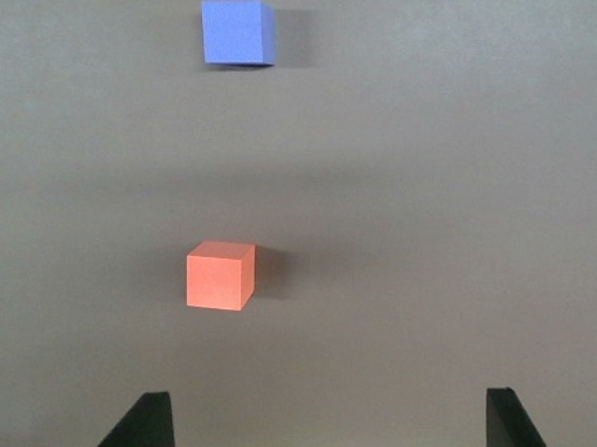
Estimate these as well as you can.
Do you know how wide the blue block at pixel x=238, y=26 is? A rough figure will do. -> ~7 centimetres
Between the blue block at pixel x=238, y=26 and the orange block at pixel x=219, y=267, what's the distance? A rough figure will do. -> ~25 centimetres
